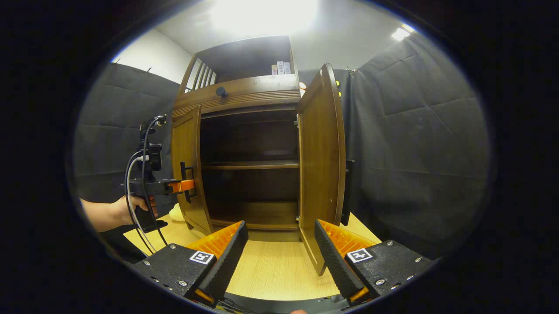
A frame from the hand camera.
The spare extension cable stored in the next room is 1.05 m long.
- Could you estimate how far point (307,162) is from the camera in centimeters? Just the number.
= 37.3
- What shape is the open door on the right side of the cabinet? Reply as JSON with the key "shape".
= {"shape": "rectangular"}
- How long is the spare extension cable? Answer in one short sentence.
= The spare extension cable is 1.05 m long.
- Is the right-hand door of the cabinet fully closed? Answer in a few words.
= No, it's open.
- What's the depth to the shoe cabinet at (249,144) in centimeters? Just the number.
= 82.4
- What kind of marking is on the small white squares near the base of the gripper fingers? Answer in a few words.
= Black-and-white square marker pattern
